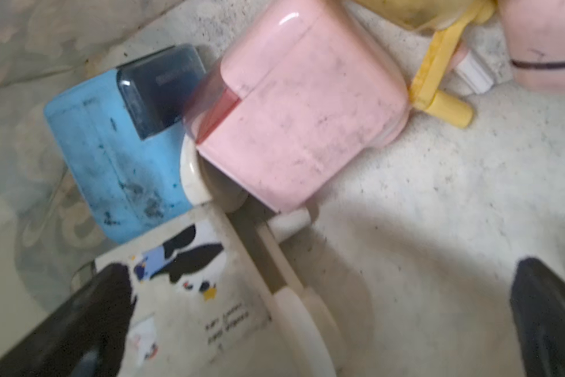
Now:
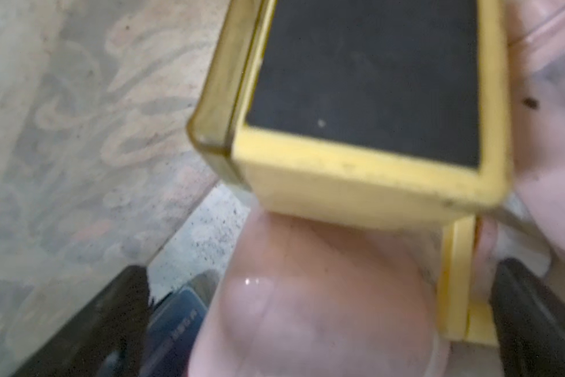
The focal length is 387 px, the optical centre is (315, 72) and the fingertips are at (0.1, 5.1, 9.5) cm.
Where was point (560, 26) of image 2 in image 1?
out of view
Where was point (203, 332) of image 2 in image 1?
[241, 43]
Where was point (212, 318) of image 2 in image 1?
[253, 35]
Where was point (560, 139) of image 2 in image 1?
out of view
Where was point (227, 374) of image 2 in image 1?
[257, 75]
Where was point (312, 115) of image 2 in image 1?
out of view
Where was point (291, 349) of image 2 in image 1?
[313, 68]
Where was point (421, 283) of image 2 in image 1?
[401, 75]
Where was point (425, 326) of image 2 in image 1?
[402, 93]
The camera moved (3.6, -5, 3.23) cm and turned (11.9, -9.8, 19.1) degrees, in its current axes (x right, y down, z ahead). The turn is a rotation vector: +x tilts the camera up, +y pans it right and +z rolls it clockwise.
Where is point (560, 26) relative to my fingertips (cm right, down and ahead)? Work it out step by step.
Match in image 1: out of view, so can't triangulate
Estimated depth ≈ 8.0 cm
Right of the camera = (x - centre x) × depth / focal length = (560 - 315) × 8.0 / 387 = 5.1 cm
Down from the camera = (y - centre y) × depth / focal length = (26 - 72) × 8.0 / 387 = -1.0 cm
From the fingertips = (right, down, depth) - fingertips = (5.1, -1.0, 8.0) - (0.1, 5.1, 9.5) = (5.0, -6.1, -1.5) cm
Would the fingertips close on that exact spot? no
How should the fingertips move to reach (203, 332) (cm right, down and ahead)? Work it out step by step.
Match in image 1: (241, 43)
Lens distortion: small, but non-square pixels can throw off triangulation
Estimated depth ≈ 12.1 cm
Right of the camera ≈ -3.5 cm
Down from the camera ≈ 7.6 cm
From the fingertips = (right, down, depth) - fingertips = (-3.5, 7.6, 12.1) - (0.1, 5.1, 9.5) = (-3.6, 2.5, 2.6) cm
Would the fingertips close on that exact spot? no
